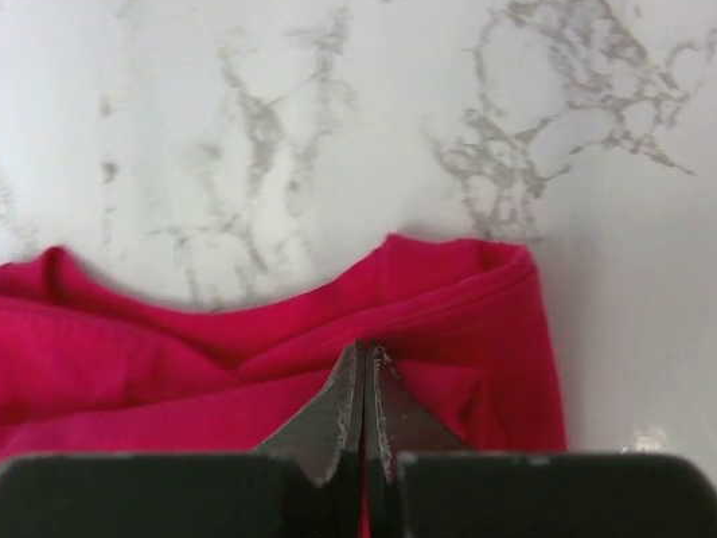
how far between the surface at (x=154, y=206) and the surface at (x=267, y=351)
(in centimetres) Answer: 7.3 centimetres
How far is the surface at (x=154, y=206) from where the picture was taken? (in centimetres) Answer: 19.7 centimetres
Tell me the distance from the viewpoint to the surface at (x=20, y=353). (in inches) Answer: 7.9 inches
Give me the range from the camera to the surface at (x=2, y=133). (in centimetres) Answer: 23.0 centimetres
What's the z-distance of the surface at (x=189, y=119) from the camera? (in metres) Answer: 0.192 metres
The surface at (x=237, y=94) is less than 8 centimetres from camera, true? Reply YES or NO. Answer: NO
